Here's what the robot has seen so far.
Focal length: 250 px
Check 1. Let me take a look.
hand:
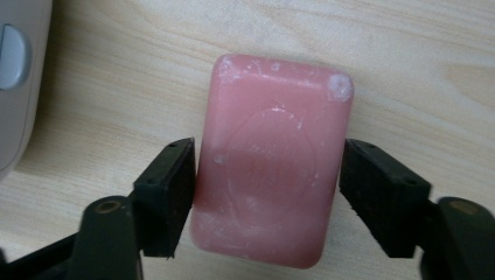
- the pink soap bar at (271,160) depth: 83 millimeters
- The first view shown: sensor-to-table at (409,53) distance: 114 millimeters
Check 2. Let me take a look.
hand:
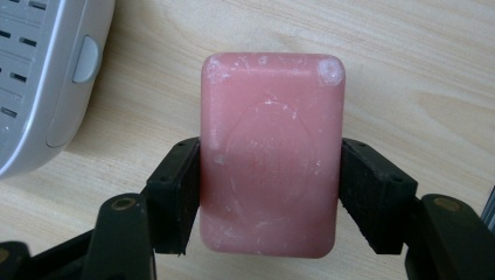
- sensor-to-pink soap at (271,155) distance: 86 millimeters
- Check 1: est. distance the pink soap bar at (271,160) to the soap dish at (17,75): 97 millimeters
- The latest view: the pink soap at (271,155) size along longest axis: 70 millimeters
